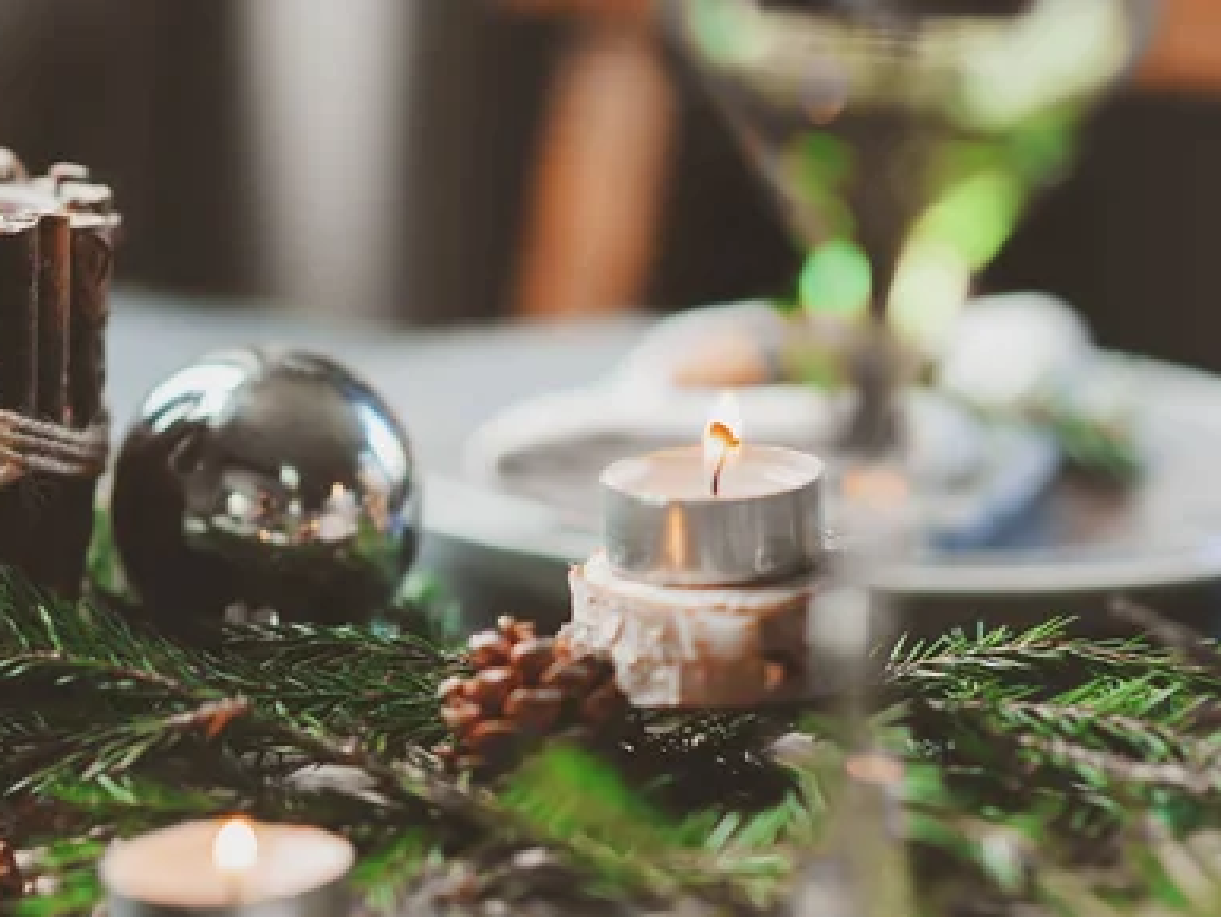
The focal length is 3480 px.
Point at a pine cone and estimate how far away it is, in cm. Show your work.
Pixel: (521, 696)
Edges: (442, 718), (610, 671)
Span in the image = sqrt((610 - 442)^2 + (718 - 671)^2) = 174 px
Physical span: about 2.9 cm
Depth = focal length * physical span / span in the image = 3480 * 2.9 / 174 = 58.0 cm
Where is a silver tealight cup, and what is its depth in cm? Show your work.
Pixel: (233, 902)
Edges: (109, 896), (350, 909)
Span in the image = sqrt((350 - 109)^2 + (909 - 896)^2) = 241 px
Physical span: about 3.5 cm
Depth = focal length * physical span / span in the image = 3480 * 3.5 / 241 = 50.5 cm
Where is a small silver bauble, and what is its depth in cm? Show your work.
Pixel: (264, 493)
Edges: (115, 487), (417, 499)
Span in the image = sqrt((417 - 115)^2 + (499 - 487)^2) = 302 px
Physical span: about 5.7 cm
Depth = focal length * physical span / span in the image = 3480 * 5.7 / 302 = 65.7 cm
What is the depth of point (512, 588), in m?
0.731
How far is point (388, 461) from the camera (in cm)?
66.0
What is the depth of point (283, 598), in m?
0.655
